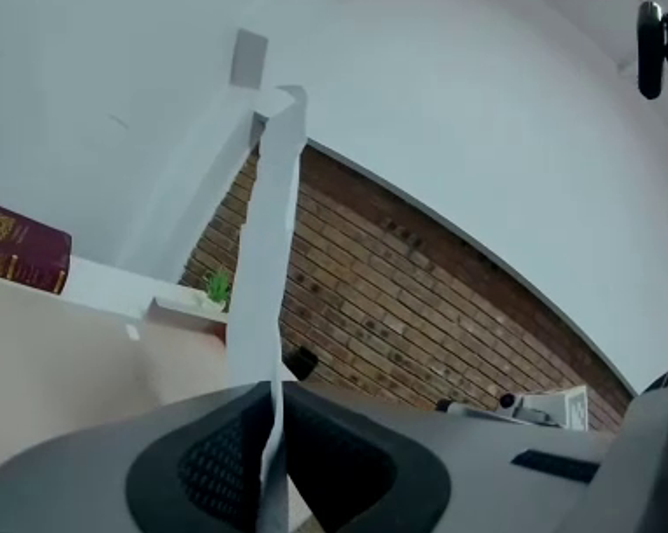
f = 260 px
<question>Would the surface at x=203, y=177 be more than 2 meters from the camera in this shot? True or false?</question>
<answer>False.</answer>
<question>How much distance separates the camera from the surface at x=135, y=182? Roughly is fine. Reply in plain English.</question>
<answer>Estimated at 0.74 meters.</answer>
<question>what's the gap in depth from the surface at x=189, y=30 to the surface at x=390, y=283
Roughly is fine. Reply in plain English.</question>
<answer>Around 0.59 meters deeper.</answer>
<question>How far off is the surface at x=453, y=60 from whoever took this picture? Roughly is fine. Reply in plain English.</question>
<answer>It's roughly 0.95 meters from the lens.</answer>
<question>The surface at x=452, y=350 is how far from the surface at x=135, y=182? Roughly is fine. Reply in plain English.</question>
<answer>Close to 1.47 meters.</answer>
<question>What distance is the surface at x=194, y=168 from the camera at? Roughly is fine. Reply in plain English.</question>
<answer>The camera is 0.90 meters from the surface at x=194, y=168.</answer>
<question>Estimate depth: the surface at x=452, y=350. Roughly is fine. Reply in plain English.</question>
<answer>I'd estimate 1.17 meters.</answer>
